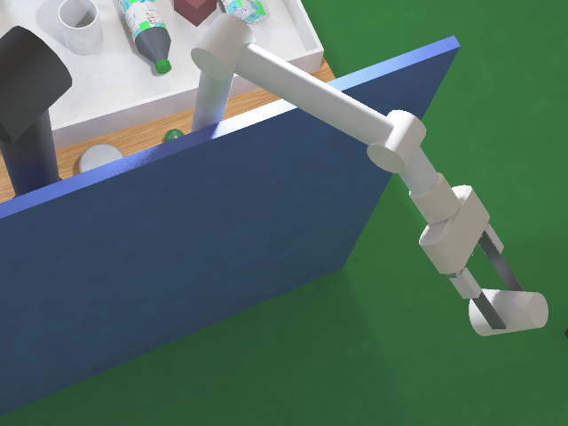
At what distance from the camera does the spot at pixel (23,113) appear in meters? 0.89 m
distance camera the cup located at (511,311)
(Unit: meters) 1.10 m
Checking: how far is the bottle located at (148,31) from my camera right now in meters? 1.58 m
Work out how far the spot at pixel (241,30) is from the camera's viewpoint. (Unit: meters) 0.95 m
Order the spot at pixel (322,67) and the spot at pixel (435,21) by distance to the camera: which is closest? The spot at pixel (322,67)
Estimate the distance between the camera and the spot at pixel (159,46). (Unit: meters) 1.58 m
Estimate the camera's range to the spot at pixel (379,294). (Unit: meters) 2.13 m
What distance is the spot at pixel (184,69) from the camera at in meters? 1.63 m
